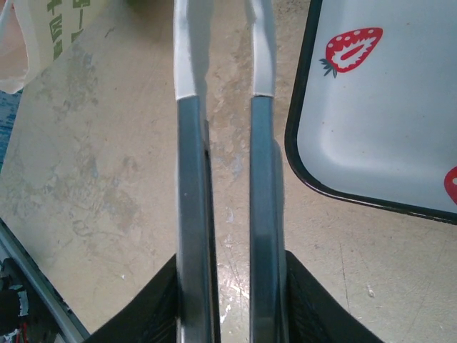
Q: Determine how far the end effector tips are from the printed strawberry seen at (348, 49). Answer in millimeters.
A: 182
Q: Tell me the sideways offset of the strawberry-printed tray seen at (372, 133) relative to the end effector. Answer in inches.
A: 3.7 to the right
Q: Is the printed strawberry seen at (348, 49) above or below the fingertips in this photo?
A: above
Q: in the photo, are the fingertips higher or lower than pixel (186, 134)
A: lower
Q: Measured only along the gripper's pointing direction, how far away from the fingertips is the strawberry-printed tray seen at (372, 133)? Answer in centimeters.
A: 10.8
